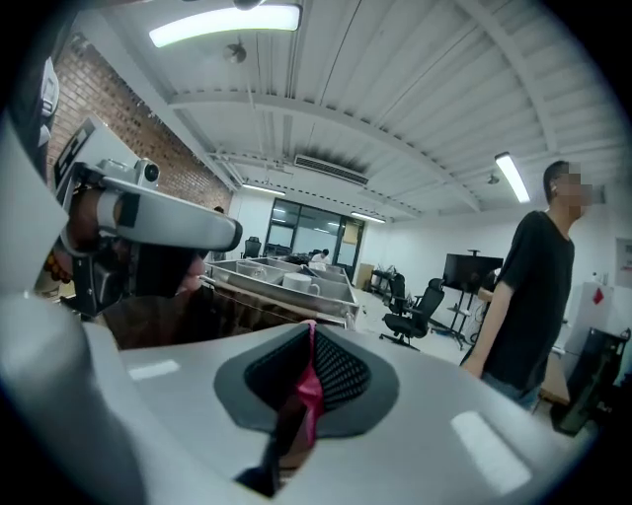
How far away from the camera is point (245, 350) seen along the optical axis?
6.0 cm

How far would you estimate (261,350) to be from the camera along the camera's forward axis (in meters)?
0.063

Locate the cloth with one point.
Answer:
[308, 382]

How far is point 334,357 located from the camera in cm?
7.7

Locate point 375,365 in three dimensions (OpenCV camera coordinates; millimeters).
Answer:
(28, 55, 55)

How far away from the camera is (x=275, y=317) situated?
0.317 meters

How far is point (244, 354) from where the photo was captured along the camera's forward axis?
57mm

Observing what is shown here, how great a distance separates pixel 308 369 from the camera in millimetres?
95

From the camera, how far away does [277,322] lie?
31.5 centimetres

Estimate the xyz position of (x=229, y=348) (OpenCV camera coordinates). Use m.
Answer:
(-0.041, 0.051, 0.058)

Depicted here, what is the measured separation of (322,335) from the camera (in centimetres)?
9.2
